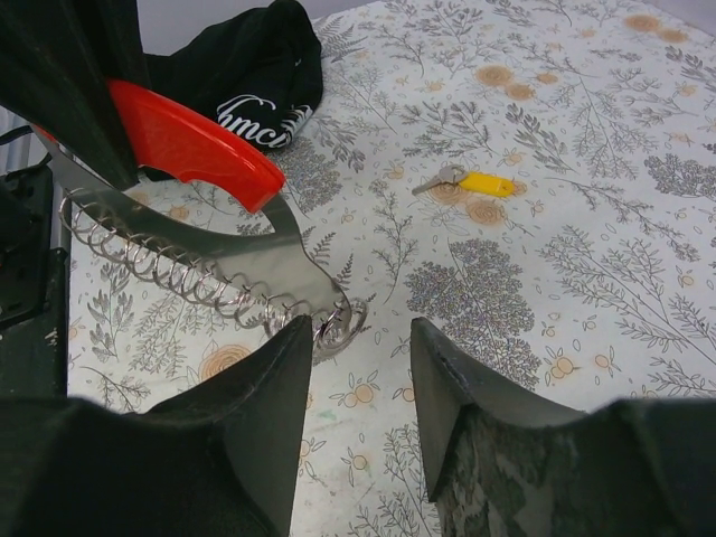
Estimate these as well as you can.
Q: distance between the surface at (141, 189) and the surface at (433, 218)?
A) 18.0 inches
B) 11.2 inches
B)

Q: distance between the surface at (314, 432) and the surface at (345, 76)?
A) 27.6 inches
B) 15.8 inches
B)

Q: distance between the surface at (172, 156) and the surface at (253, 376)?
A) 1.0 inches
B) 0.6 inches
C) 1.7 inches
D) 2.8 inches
D)

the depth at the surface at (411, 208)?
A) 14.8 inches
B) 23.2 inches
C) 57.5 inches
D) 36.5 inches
A)

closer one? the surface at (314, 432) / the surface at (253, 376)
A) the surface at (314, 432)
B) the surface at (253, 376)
B)

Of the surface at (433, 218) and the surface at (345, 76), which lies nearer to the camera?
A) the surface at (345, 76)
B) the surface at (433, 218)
B)

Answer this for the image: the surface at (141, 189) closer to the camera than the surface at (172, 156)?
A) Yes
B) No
B)

